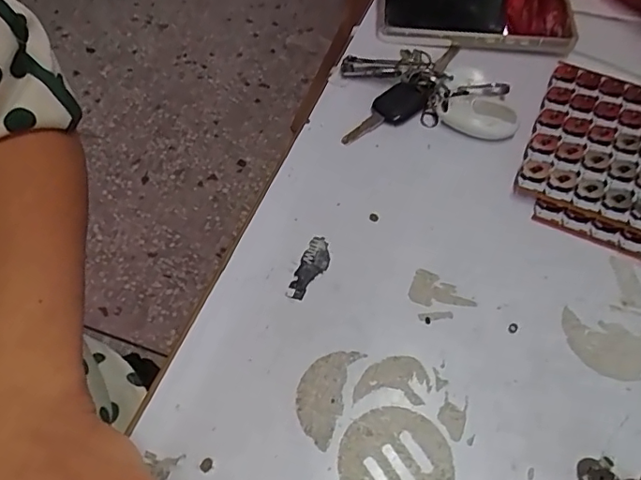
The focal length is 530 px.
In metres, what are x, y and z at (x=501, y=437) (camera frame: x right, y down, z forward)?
(0.089, 0.097, 0.261)

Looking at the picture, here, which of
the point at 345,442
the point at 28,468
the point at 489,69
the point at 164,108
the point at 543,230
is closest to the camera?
the point at 28,468

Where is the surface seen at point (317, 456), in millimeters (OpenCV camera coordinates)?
(-2, 103, 251)

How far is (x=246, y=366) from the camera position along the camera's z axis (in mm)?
276

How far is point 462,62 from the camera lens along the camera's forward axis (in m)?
0.443

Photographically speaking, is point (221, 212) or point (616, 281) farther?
point (221, 212)

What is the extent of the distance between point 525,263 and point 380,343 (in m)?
0.106

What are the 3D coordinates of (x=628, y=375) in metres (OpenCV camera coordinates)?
(0.164, 0.072, 0.282)

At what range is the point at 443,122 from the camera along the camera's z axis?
38.4 centimetres

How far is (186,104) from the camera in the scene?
1534 millimetres

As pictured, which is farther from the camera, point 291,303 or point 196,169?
point 196,169

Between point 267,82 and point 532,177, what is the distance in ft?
4.433

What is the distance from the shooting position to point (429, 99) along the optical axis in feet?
1.280

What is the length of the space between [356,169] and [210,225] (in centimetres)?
94.9

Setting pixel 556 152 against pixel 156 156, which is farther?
pixel 156 156

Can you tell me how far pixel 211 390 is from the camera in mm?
268

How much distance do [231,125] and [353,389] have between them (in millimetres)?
1324

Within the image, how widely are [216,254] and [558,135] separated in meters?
0.940

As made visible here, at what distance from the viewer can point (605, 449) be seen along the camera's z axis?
26.0cm

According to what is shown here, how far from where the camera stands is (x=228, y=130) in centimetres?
145.6

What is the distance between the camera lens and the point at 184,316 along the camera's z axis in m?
1.129

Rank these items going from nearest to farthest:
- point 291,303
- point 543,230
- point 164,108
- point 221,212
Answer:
point 291,303 → point 543,230 → point 221,212 → point 164,108
